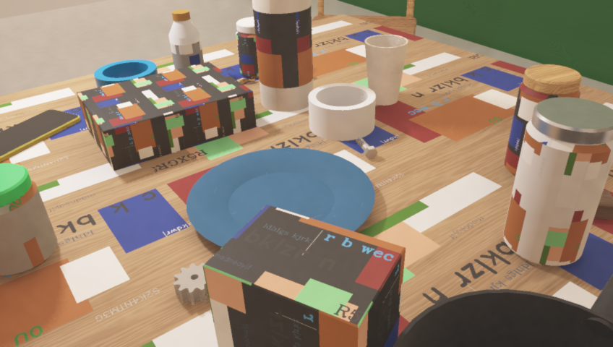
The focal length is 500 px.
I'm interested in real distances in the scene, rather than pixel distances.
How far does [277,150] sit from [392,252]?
41.7 centimetres

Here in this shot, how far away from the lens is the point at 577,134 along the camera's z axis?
0.411 metres

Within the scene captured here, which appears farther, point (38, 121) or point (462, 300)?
point (38, 121)

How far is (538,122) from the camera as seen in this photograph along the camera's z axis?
1.426ft

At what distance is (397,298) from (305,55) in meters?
0.551

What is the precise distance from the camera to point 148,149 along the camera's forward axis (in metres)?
0.682

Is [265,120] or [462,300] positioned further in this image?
[265,120]

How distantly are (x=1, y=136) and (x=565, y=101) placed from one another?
2.453ft

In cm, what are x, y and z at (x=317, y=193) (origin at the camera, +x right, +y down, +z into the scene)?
(1.3, 2.4, 60.0)

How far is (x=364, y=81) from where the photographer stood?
0.905m

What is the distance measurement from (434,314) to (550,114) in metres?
0.219

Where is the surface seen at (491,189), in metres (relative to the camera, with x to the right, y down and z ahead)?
(0.222, 0.019, 0.602)

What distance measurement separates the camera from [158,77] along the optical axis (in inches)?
31.14

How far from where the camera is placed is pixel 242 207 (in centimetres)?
58.2

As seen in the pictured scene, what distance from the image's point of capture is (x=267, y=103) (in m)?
0.812

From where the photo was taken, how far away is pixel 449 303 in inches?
12.94

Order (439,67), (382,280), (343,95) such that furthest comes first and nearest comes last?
1. (439,67)
2. (343,95)
3. (382,280)

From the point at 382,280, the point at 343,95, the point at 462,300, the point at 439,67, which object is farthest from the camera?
the point at 439,67

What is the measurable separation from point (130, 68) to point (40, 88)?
183mm

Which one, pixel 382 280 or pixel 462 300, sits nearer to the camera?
pixel 382 280

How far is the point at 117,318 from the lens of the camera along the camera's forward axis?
0.450 meters

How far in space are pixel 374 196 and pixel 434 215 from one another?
0.070 meters

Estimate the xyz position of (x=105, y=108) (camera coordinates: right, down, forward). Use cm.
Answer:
(-27.9, -9.0, 69.6)
